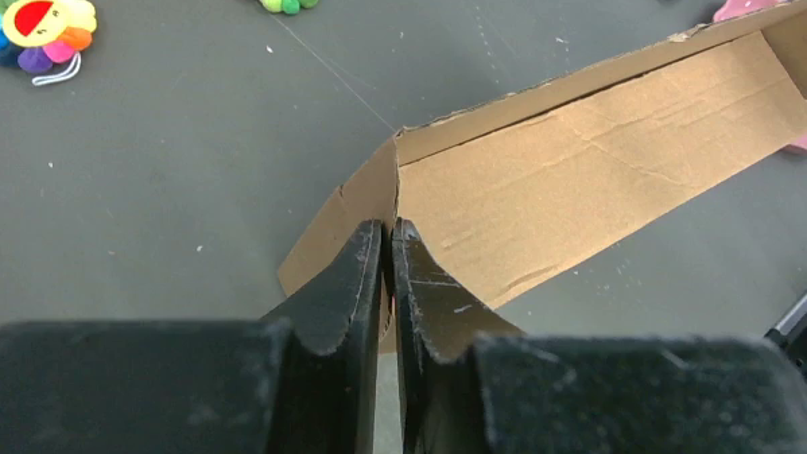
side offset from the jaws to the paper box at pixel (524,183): right: 5.4 centimetres
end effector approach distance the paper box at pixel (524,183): 4.5 centimetres
